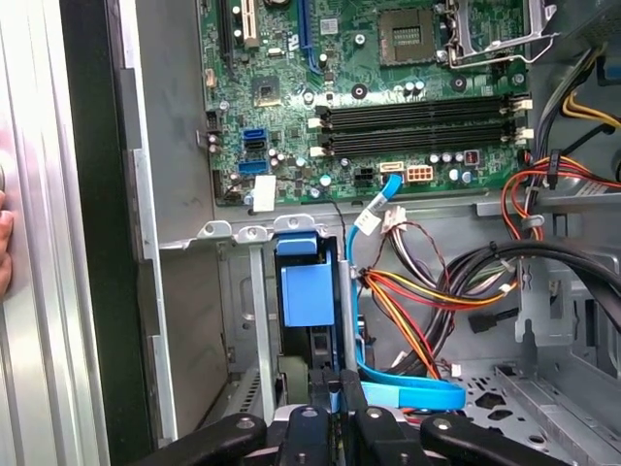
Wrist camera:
What depth would a depth sensor at the camera report for point [211, 335]? (Unit: centimetres) A rough figure will do. Number only.
=> 29
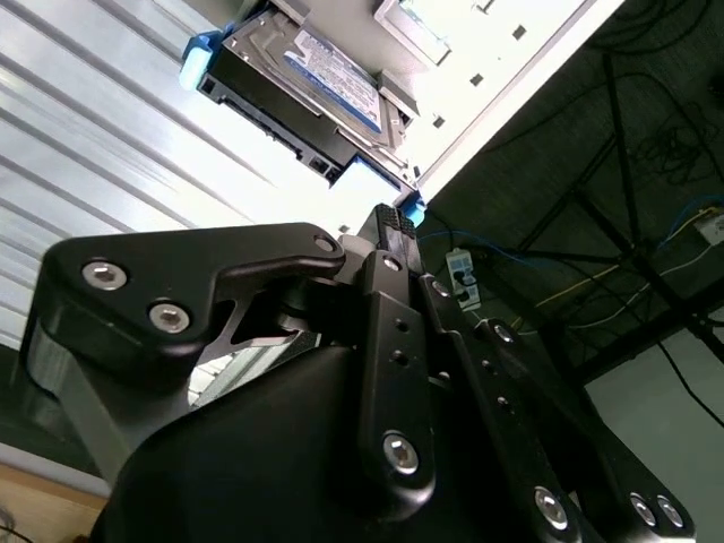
What depth would a depth sensor at the camera report for point [712, 464]? (Unit: centimetres) A rough figure will do. Number only.
=> 116
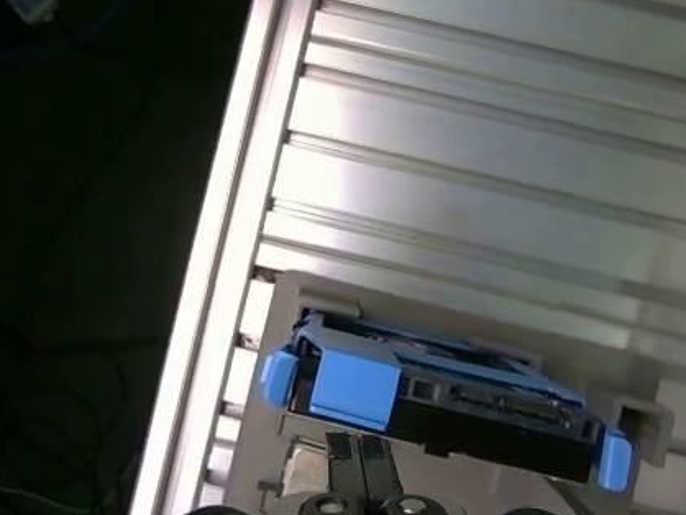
What depth would a depth sensor at the camera report for point [5, 259]? (Unit: centimetres) A rough figure will do. Number only.
=> 120
